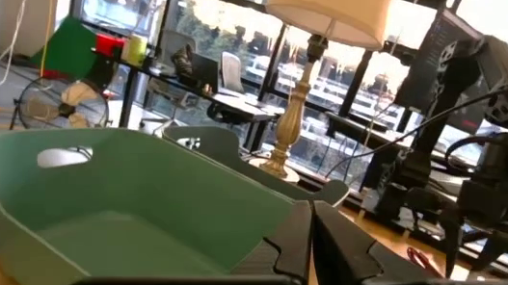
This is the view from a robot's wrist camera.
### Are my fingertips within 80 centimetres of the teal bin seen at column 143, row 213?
yes

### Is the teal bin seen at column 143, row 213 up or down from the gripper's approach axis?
down

